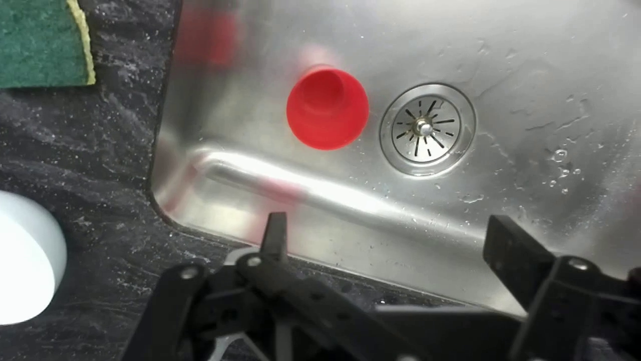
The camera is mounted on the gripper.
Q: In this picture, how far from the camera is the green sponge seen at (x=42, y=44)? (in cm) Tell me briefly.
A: 24.1 centimeters from the camera.
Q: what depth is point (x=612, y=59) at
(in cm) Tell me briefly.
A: Somewhere near 39.7 centimeters.
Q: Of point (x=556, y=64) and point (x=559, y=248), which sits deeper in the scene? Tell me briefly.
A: The farther one is point (x=559, y=248).
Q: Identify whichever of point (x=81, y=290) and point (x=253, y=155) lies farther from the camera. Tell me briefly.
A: Point (x=253, y=155) lies farther out.
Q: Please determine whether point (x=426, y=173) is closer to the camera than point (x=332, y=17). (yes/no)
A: no
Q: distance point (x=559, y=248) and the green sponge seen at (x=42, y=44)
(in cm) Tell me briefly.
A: Approximately 59.7 centimeters.
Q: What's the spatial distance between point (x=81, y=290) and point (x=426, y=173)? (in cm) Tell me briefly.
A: Close to 39.3 centimeters.
